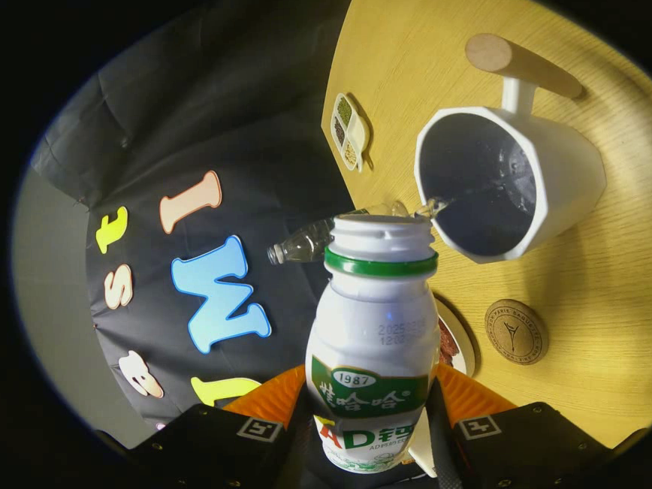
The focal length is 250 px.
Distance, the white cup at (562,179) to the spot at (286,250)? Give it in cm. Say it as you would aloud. Thirty-one centimetres.
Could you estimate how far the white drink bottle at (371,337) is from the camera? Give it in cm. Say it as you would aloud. Eight centimetres.
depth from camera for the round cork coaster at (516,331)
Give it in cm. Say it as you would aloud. Nineteen centimetres.
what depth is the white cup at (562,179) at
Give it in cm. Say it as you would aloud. Six centimetres.
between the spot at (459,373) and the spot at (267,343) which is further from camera The spot at (267,343).
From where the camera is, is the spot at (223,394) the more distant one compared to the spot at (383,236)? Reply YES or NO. YES.
